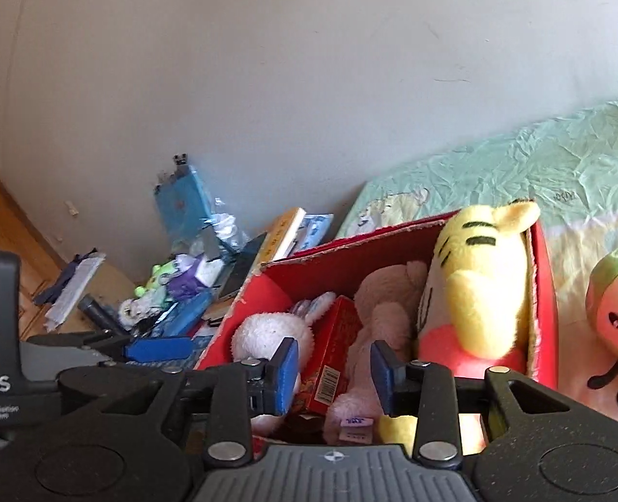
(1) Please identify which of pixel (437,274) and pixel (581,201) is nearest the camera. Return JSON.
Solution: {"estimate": "pixel (437,274)"}
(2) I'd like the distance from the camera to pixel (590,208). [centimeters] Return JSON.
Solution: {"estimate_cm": 32.1}
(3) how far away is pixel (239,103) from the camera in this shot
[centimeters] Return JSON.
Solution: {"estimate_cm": 75.7}
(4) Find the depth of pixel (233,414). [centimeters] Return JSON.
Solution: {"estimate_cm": 6.9}
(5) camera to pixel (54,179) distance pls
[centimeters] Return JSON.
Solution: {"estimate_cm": 139.8}
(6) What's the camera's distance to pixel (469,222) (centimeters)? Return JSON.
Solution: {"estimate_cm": 19.0}
